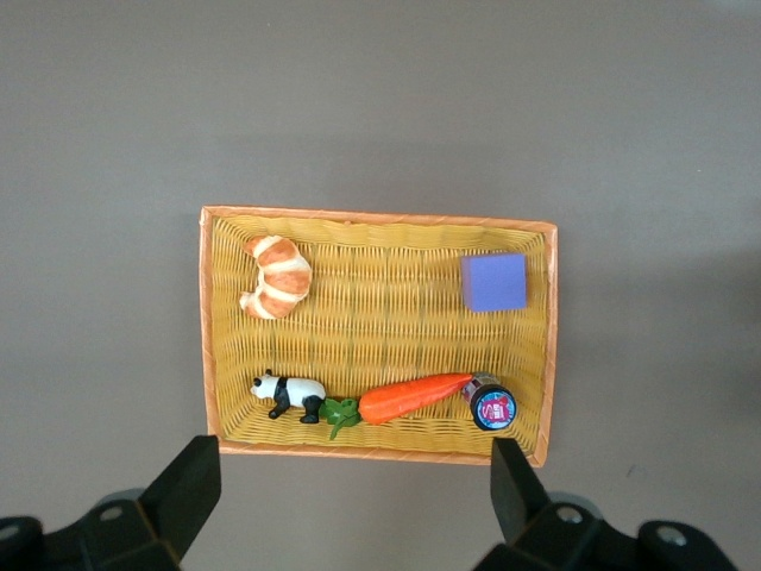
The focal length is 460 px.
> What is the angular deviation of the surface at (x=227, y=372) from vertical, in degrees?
About 26°.
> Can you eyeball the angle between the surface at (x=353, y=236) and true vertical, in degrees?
About 28°.
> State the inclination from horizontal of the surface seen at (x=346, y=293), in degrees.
About 0°.
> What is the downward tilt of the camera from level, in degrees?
About 85°.
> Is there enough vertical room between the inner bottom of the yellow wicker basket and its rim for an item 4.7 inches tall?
No.
